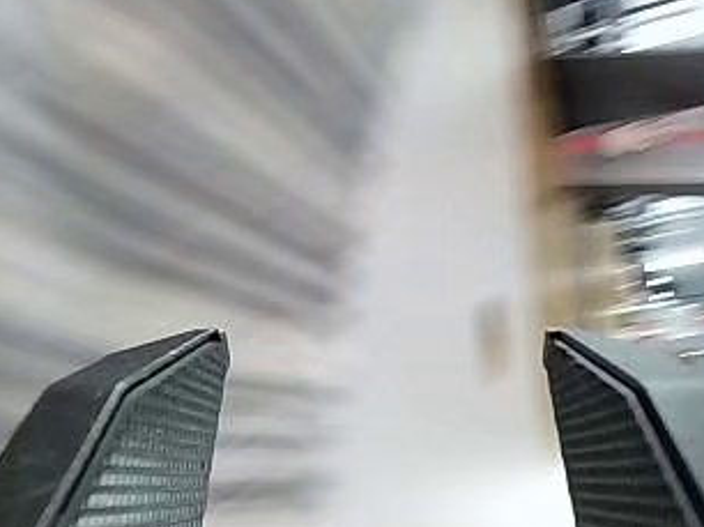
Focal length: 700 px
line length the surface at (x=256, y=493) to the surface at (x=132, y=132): 86 mm
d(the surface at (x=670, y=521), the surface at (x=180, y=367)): 58 mm
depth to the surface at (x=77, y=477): 63 mm
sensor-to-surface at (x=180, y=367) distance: 87 mm
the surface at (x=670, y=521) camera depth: 60 mm
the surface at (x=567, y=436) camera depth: 91 mm
